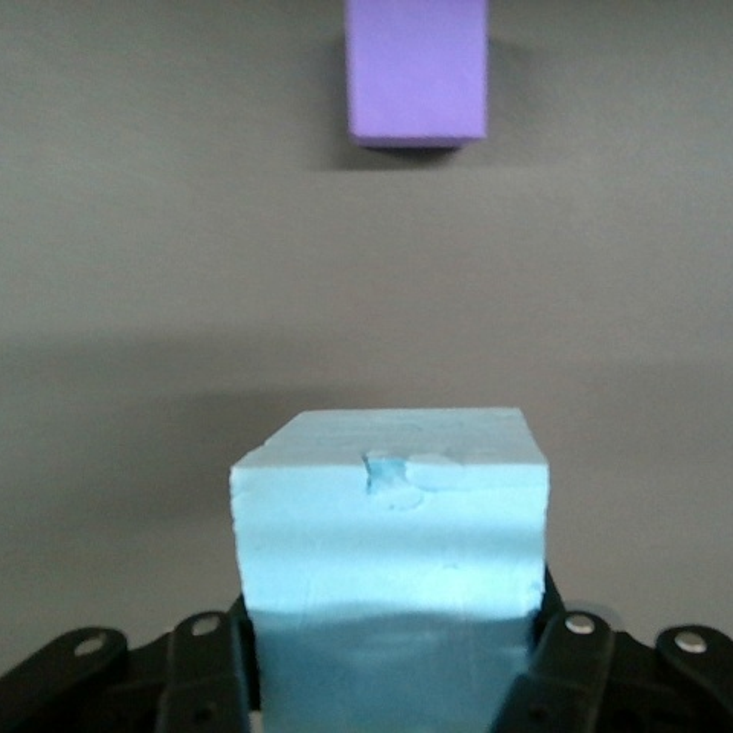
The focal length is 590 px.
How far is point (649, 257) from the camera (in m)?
0.365
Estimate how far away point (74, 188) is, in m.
0.317
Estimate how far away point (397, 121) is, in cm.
27.1
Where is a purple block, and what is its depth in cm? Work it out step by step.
Position in the image: (416, 52)
Endpoints: (348, 73), (486, 73)
Size in pixels = 486 - 348 = 138 px
Physical size ~ 6.2 cm
Distance = focal length * physical size / size in pixels = 590 * 6.2 / 138 = 26.5 cm
